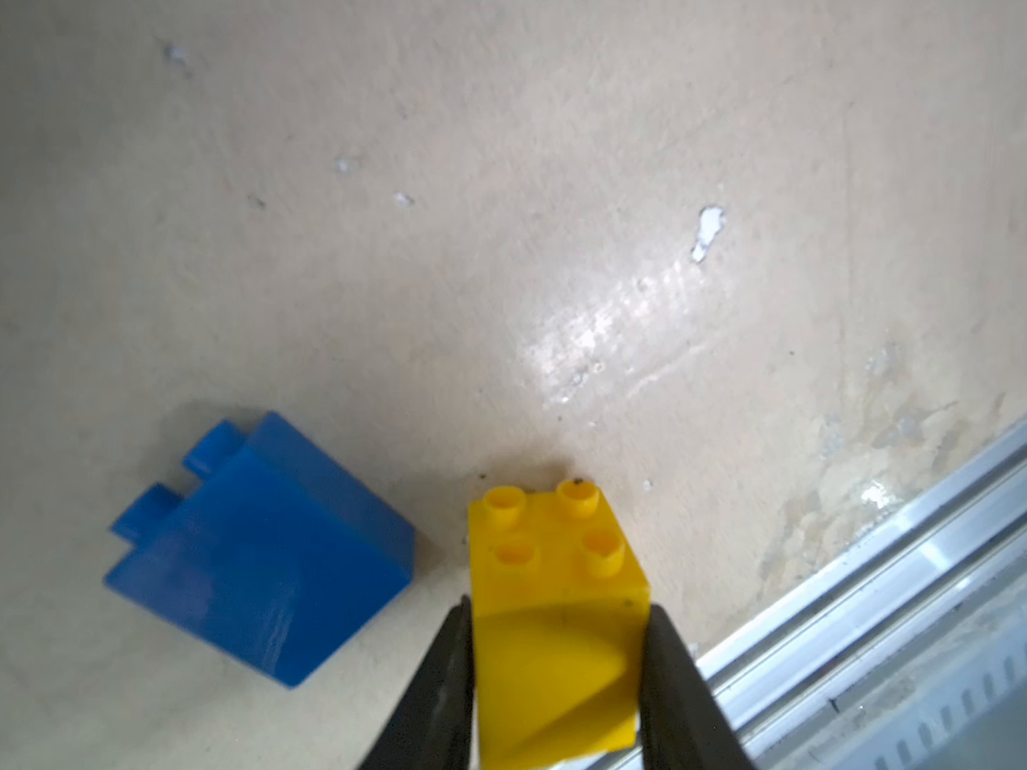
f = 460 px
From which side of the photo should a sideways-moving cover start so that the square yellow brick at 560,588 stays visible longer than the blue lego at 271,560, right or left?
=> left
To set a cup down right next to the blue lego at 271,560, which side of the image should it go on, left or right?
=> left
